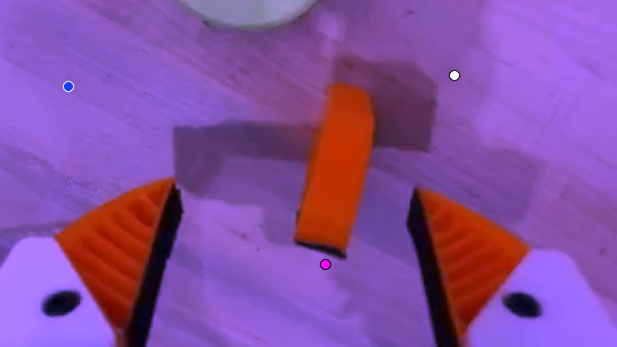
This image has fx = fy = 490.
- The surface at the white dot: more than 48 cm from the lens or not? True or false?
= False.
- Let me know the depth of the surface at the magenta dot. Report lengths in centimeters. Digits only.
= 28.1
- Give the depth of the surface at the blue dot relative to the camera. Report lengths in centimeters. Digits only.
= 25.0
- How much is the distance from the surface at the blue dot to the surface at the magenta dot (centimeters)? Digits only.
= 17.0
